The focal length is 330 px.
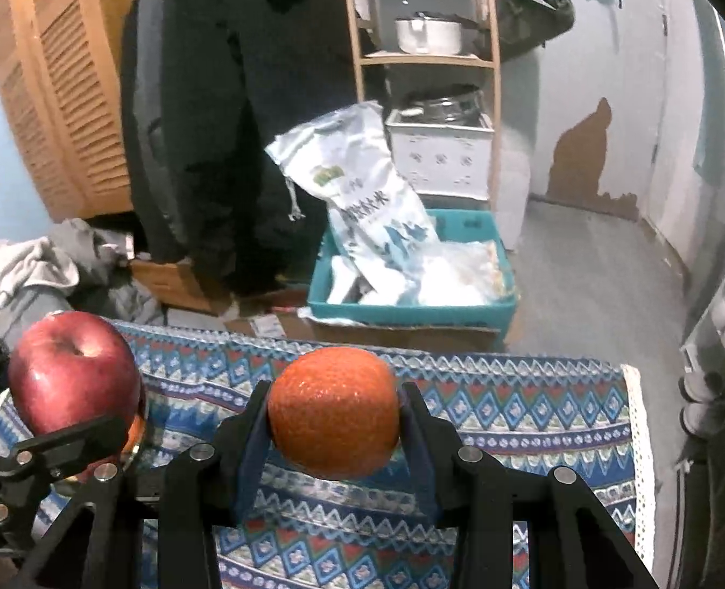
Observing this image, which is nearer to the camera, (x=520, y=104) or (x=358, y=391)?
(x=358, y=391)

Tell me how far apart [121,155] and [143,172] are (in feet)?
0.596

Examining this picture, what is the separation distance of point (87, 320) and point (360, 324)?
0.451m

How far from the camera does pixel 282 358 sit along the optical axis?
1.410ft

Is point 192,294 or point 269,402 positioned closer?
point 269,402

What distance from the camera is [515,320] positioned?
947 mm

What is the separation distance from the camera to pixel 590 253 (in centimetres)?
113.0

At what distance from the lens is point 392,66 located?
0.776 meters

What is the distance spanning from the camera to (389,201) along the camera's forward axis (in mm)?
620

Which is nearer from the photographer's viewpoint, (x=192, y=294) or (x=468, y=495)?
(x=468, y=495)

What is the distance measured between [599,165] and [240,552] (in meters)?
1.807

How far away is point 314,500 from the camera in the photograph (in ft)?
1.019

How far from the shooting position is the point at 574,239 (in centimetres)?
120.1

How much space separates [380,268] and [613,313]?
90.3cm

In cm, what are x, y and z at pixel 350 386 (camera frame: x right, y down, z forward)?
(-0.3, 2.6, 9.4)

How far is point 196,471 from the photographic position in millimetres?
63

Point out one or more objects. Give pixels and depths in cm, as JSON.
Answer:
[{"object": "apple", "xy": [72, 369], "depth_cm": 9.1}]

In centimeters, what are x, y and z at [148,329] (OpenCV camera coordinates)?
(-37.4, 5.9, 49.4)
